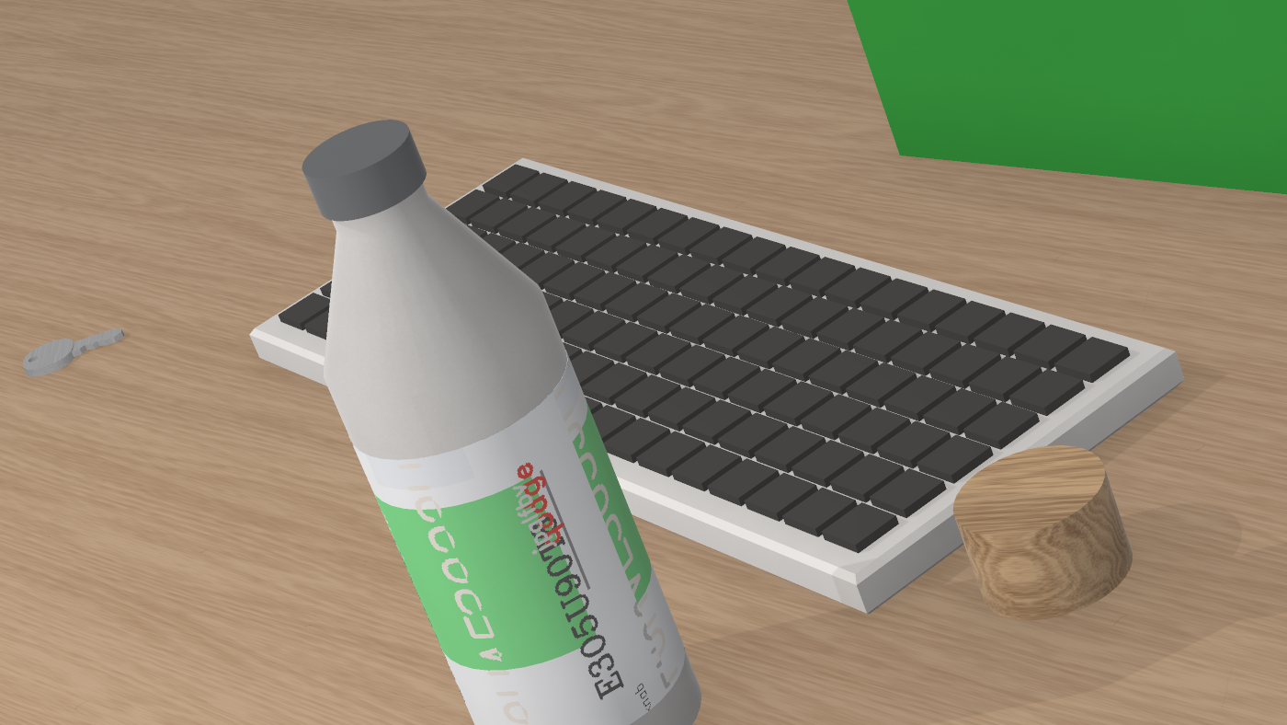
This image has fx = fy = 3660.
**Question:** Of the cylinder located at (1042, 533) and the key located at (64, 352), which has the smaller depth? Tell me briefly.
**Answer:** Should be the cylinder.

**Question:** Guess how far the bottle located at (487, 457) is from the lens. In metres, please. No need to be exact. Tell me briefly.
**Answer:** The bottle located at (487, 457) sits about 0.97 metres away.

**Question:** Estimate how far the key located at (64, 352) lies from the bottle located at (487, 457) in the physical scene. In metres, please. No need to be exact. Tell me briefly.
**Answer:** Straight line: 0.46 metres.

**Question:** Of the surface at (1108, 491) and the surface at (91, 566), which has the smaller depth? Tell me briefly.
**Answer:** The surface at (1108, 491) is nearer the lens.

**Question:** What's the as-the-crow-flies distance from the cylinder located at (1042, 533) to the surface at (164, 208)? In metres, please. No need to be exact. Tell me briefly.
**Answer:** I get 0.59 metres.

